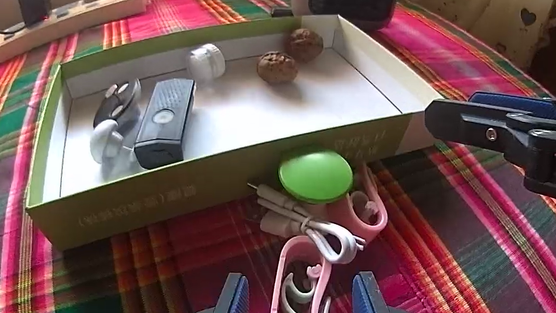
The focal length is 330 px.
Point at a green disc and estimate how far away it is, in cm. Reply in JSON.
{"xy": [316, 176], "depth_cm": 14.3}
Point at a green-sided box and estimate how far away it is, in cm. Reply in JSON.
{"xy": [209, 176], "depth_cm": 14.4}
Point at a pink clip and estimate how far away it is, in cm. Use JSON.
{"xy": [279, 289], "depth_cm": 12.5}
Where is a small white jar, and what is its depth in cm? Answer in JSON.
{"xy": [206, 61], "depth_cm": 21.3}
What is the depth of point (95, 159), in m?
0.16
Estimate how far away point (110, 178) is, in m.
0.16
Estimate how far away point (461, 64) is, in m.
0.32
